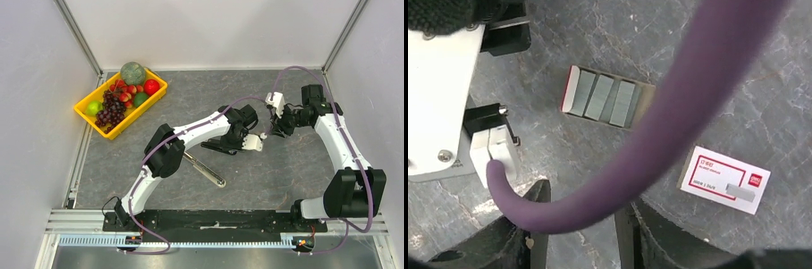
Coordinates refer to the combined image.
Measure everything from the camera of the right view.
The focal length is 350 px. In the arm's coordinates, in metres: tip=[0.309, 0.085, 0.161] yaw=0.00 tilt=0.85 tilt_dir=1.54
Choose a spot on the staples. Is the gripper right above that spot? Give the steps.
Staples: at (607, 98)
Where the gripper would land: (575, 162)
Error right in the picture ≈ 0.025 m
Error up in the picture ≈ 0.053 m
Picture right, in the arm's axes = (cos(yaw), sin(yaw)) = (cos(0.00), sin(0.00)) = (1.000, 0.000)
Picture up, in the arm's axes = (-sin(yaw), cos(yaw)) = (0.000, 1.000)
Move = error right · picture right + error up · picture up = 0.025 · (1.000, 0.000) + 0.053 · (0.000, 1.000) = (0.025, 0.053) m
New position = tip + move = (0.309, 0.085) + (0.025, 0.053) = (0.334, 0.138) m
Length of the move = √(0.025² + 0.053²) = 0.059 m
Lined up (within 0.02 m)? 0.059 ≥ 0.02, so no
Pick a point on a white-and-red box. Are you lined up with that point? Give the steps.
White-and-red box: at (726, 179)
Where the gripper would land: (575, 162)
Error right in the picture ≈ 0.125 m
Error up in the picture ≈ -0.015 m
Picture right, in the arm's axes = (cos(yaw), sin(yaw)) = (cos(0.00), sin(0.00)) = (1.000, 0.000)
Picture up, in the arm's axes = (-sin(yaw), cos(yaw)) = (0.000, 1.000)
Move = error right · picture right + error up · picture up = 0.125 · (1.000, 0.000) + (-0.015) · (0.000, 1.000) = (0.125, -0.015) m
New position = tip + move = (0.309, 0.085) + (0.125, -0.015) = (0.434, 0.070) m
Length of the move = √(0.125² + (-0.015)²) = 0.126 m
Lined up (within 0.02 m)? 0.126 ≥ 0.02, so no
